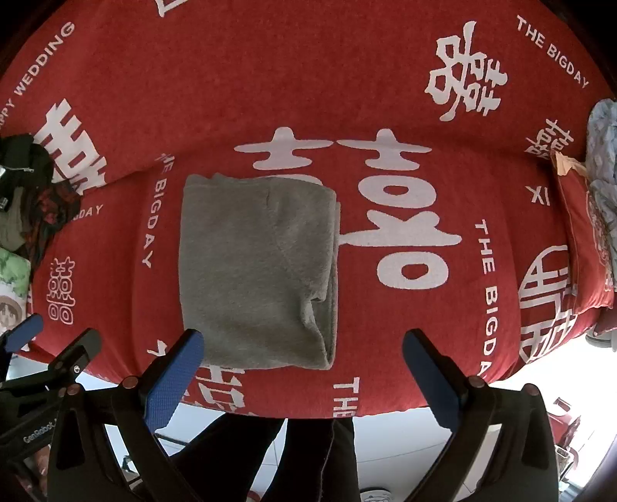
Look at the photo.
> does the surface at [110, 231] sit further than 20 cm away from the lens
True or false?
True.
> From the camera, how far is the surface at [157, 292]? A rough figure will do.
39 cm.
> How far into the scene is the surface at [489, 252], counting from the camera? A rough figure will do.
36 cm.
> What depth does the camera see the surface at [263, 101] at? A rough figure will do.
31 cm.
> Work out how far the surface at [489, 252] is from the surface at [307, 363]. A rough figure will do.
40 cm.
